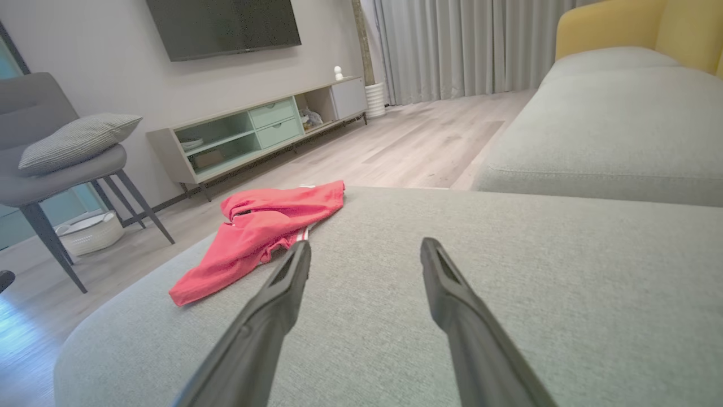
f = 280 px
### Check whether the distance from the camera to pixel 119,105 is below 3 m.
yes

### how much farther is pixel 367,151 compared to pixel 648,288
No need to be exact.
approx. 1.94 m

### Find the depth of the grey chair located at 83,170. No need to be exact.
approx. 1.14 m

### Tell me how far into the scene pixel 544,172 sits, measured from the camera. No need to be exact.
approx. 0.50 m

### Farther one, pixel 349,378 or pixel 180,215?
pixel 180,215

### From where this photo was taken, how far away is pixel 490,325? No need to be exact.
approx. 0.07 m

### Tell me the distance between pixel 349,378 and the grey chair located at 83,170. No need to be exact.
approx. 1.55 m

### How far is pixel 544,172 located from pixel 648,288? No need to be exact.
approx. 0.36 m

